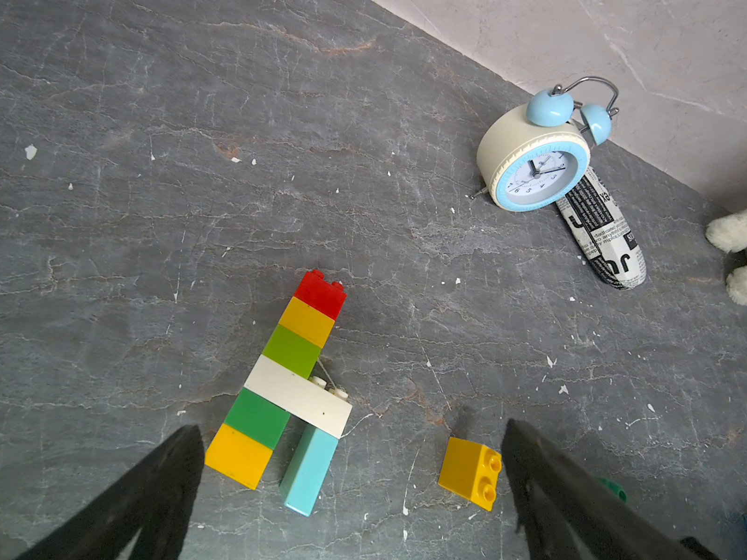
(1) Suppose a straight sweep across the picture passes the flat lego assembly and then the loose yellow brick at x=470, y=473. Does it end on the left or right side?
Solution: right
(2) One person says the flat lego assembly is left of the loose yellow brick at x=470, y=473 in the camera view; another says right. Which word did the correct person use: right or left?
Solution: left
